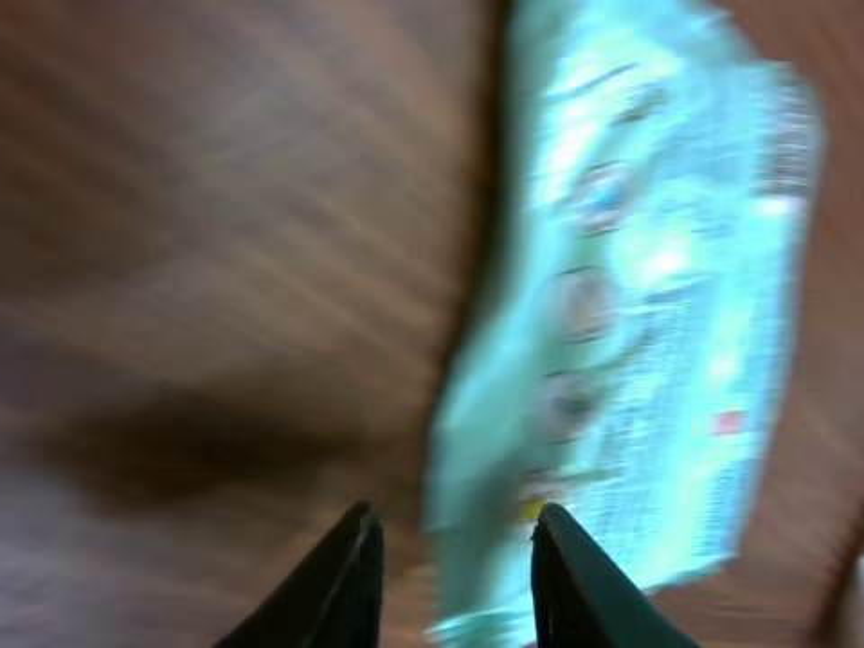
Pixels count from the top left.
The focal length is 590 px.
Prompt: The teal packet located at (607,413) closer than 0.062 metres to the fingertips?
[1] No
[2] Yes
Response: 2

